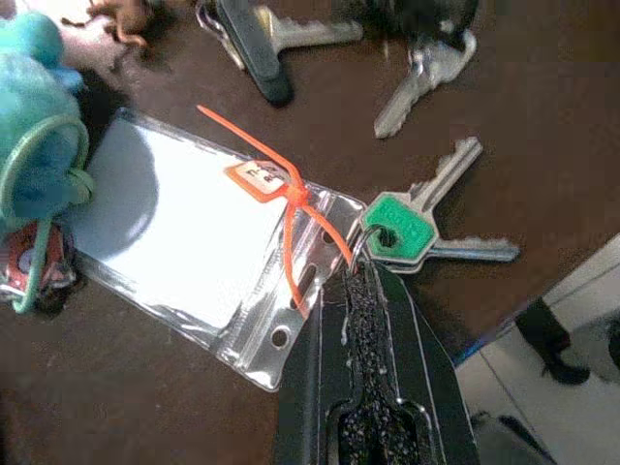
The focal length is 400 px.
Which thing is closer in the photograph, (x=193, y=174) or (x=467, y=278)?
(x=467, y=278)

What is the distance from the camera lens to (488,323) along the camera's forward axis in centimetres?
11.4

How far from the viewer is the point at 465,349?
0.115 meters

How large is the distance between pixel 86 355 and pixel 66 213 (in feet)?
0.175

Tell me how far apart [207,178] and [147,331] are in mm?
56

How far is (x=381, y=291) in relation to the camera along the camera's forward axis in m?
0.091

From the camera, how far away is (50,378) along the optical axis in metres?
0.137

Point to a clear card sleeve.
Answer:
(184, 242)

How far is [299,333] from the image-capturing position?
0.083m

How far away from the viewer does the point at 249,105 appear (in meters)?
0.148

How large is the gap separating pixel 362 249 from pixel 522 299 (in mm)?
49

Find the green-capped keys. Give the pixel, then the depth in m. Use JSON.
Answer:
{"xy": [412, 229], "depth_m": 0.116}

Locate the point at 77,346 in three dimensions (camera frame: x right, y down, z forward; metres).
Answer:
(-0.082, 0.040, 0.137)

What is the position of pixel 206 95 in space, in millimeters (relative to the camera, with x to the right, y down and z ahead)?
(-41, -52, 151)

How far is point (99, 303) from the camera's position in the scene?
0.452 ft

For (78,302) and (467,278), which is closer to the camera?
(467,278)

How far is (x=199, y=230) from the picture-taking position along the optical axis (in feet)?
0.441

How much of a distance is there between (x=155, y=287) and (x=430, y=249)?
91 mm
